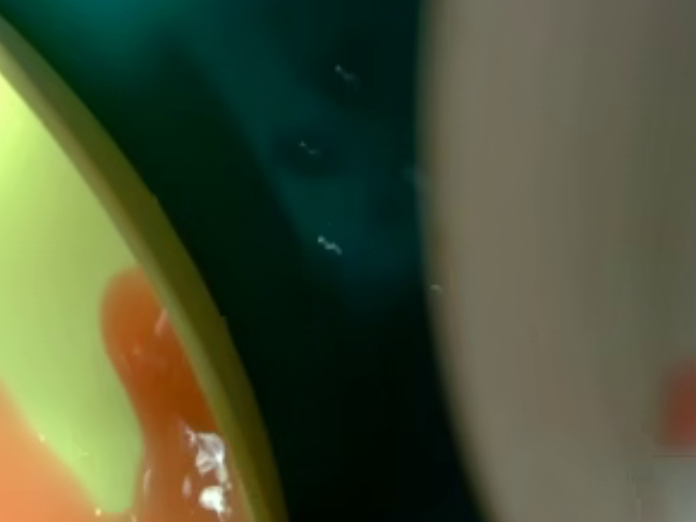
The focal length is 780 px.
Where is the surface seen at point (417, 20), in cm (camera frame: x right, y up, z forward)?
(0.6, 2.3, 7.6)

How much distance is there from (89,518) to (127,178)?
46mm

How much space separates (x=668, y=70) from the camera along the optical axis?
7.1 cm

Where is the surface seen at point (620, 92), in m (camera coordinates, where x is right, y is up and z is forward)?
(0.024, 0.015, 0.073)

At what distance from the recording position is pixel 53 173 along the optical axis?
0.087 meters

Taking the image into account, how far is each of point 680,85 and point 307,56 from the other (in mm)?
35

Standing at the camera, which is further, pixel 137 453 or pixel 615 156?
pixel 137 453

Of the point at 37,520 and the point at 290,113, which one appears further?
the point at 37,520

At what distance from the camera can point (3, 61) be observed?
86 millimetres

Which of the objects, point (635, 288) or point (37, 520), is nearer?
point (635, 288)

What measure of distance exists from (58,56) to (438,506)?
6.8 cm

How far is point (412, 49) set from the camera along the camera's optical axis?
77 mm

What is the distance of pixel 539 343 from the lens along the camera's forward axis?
8.2 cm

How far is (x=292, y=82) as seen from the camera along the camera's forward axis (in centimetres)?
8.1

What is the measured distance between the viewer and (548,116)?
7.5 cm

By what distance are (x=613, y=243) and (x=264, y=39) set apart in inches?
1.58

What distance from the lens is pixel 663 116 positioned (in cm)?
7.2

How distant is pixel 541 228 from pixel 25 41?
2.39 inches

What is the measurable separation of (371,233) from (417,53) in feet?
0.061

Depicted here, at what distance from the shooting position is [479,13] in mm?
75

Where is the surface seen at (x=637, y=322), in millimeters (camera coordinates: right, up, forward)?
(28, -6, 78)
